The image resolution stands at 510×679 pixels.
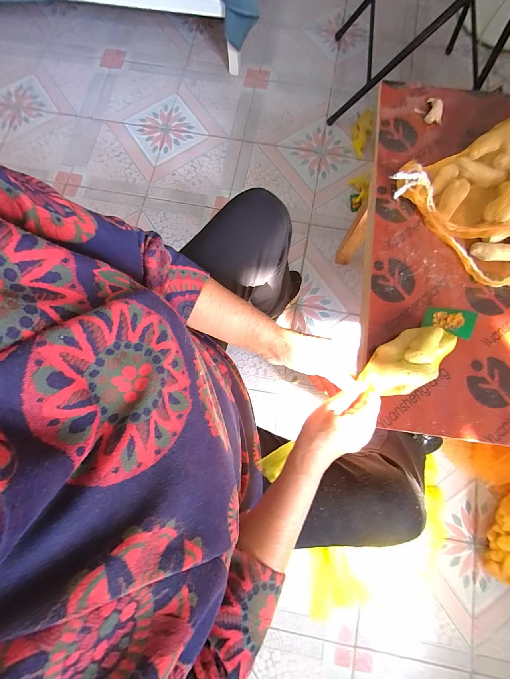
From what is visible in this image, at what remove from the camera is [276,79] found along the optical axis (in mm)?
1120

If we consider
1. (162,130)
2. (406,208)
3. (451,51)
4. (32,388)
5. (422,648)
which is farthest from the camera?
(451,51)

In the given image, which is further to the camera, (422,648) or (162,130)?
(162,130)

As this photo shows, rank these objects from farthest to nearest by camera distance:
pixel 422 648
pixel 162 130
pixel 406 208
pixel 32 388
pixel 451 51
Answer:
pixel 451 51 → pixel 162 130 → pixel 422 648 → pixel 406 208 → pixel 32 388

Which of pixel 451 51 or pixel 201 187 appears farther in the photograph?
pixel 451 51

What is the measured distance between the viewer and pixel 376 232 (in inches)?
17.14

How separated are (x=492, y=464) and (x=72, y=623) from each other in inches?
40.91

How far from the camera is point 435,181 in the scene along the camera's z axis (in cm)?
44.6

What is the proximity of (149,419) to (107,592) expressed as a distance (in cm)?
8.5

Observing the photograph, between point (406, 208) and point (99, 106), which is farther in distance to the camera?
point (99, 106)

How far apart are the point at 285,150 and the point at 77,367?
120.5 cm

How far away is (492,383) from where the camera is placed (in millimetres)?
384

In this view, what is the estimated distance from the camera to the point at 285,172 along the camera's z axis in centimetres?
104.8

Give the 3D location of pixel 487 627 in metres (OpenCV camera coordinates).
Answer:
(0.653, 0.811, 0.750)

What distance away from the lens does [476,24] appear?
44.40 inches

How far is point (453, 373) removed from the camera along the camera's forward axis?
0.385m

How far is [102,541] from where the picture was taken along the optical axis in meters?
0.142

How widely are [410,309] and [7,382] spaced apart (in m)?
0.453

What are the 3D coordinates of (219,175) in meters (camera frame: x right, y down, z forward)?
(-0.136, -0.627, 1.019)

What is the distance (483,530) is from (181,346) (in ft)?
3.492

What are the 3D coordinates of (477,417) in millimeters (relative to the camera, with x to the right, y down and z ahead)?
(313, 110, 375)

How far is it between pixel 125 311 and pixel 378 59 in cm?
168.0

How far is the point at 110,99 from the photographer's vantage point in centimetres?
110.4
